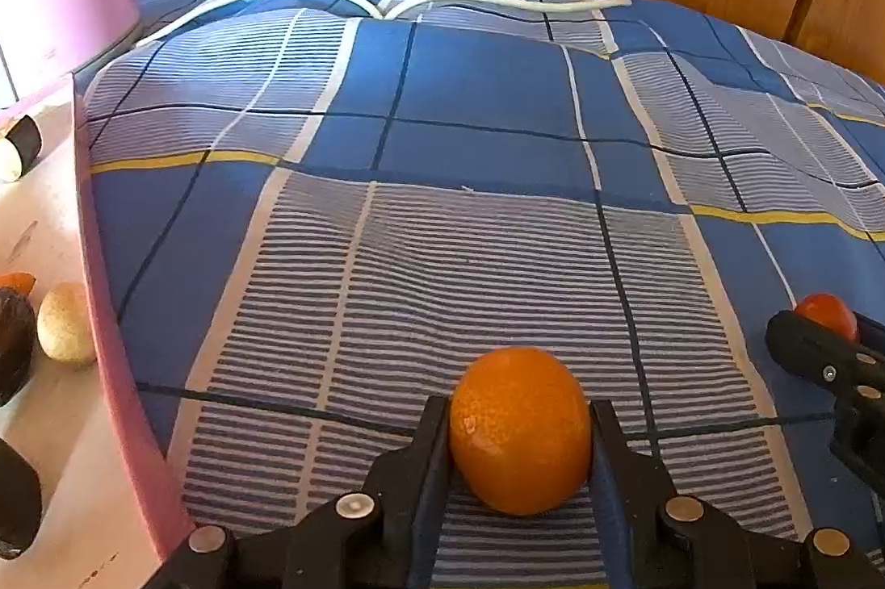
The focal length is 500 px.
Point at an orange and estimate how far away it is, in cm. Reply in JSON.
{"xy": [521, 431], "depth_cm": 10.0}
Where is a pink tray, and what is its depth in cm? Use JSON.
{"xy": [116, 365], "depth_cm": 9.7}
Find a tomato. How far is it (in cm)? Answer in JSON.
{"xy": [828, 313], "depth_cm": 15.4}
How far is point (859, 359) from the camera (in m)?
0.120
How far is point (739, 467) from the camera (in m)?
0.127
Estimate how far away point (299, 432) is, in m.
0.117
